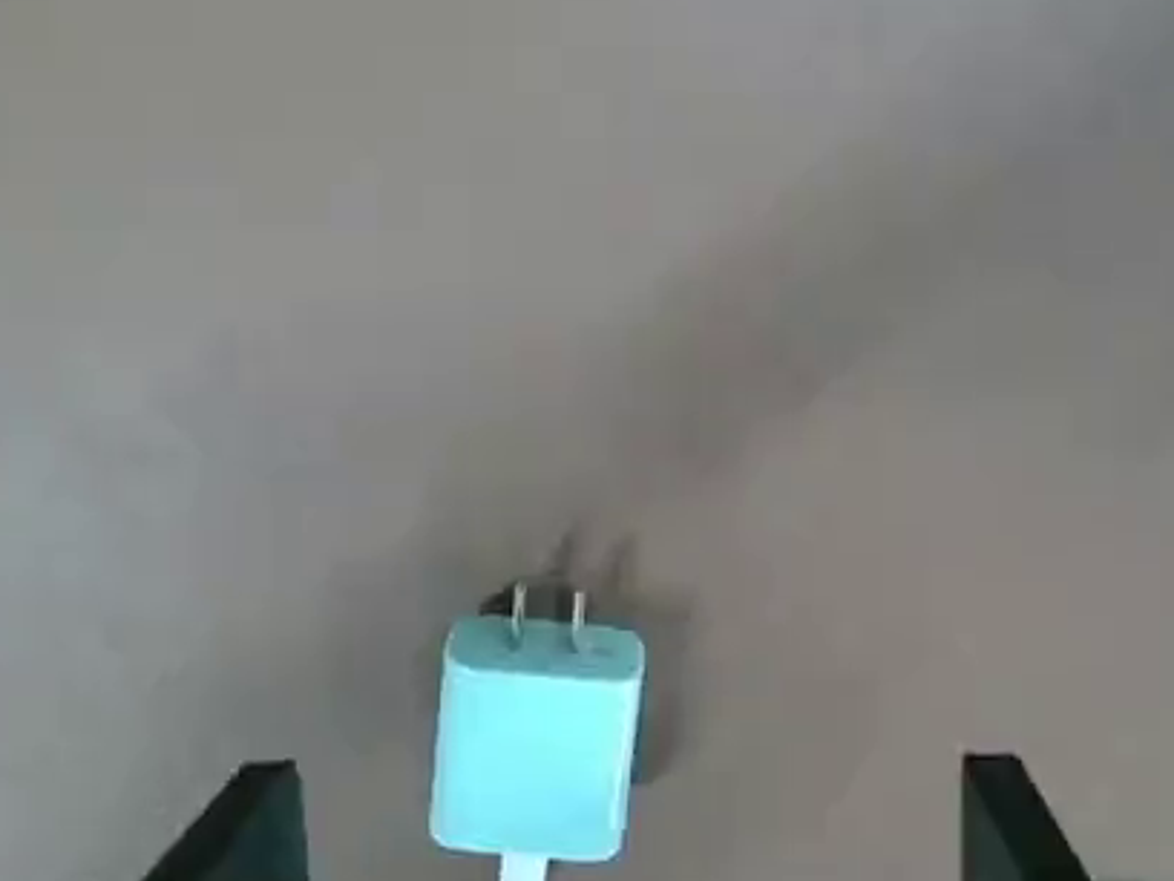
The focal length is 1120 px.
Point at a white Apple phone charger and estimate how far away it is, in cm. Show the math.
Position in the image: (536, 738)
Endpoints: (429, 816), (621, 833)
Size in the image = √((621 − 429)² + (833 − 816)²) = 193 px
Actual size ≈ 4.1 cm
Distance = focal length × actual size ÷ size in the image = 1120 × 4.1 ÷ 193 = 23.8 cm
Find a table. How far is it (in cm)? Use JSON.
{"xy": [1077, 113], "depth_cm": 23.4}
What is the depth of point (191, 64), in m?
0.23
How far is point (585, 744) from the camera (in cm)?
23.3
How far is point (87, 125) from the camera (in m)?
0.23
